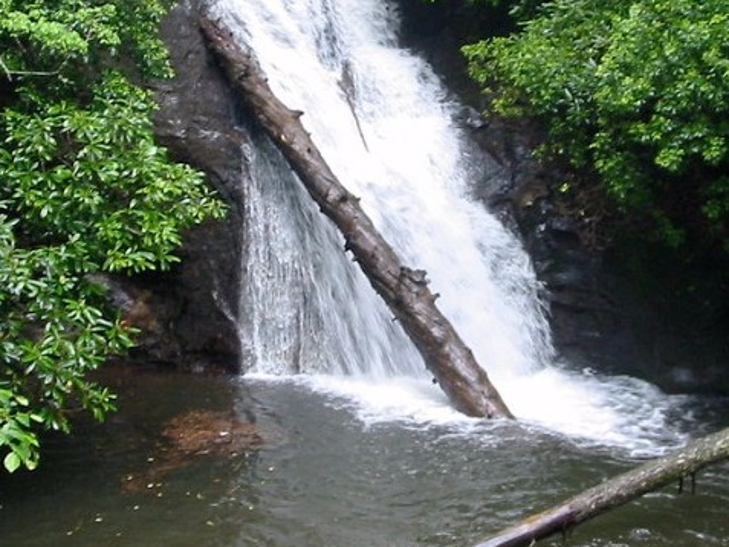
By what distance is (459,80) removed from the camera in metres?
13.5

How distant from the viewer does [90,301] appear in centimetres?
916

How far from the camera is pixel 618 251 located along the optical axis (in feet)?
36.8

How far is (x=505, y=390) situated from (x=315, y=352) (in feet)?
6.79

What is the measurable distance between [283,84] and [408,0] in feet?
10.8

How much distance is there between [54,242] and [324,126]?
483 cm

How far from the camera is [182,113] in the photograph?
1142 centimetres

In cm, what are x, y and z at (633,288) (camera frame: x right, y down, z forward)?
(290, 15, 1124)

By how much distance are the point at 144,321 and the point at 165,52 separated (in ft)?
9.51

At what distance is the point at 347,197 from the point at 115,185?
3.21 meters

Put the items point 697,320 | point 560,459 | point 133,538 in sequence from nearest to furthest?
point 133,538, point 560,459, point 697,320

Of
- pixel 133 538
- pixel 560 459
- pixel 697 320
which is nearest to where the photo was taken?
pixel 133 538

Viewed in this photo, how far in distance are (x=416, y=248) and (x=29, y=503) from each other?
17.5 feet

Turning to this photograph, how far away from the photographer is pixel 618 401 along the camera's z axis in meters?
10.4

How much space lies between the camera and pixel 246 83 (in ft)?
38.0

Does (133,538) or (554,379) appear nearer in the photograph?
(133,538)

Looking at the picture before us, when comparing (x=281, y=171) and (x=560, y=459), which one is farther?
(x=281, y=171)

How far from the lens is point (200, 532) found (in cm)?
740

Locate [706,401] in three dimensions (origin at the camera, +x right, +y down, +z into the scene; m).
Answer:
(3.42, 1.27, 10.51)

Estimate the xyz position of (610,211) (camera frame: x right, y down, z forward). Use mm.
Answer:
(2649, -672, 11147)

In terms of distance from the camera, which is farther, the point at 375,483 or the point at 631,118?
the point at 631,118

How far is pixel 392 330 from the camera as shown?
11.3 metres

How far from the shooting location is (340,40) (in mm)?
13736
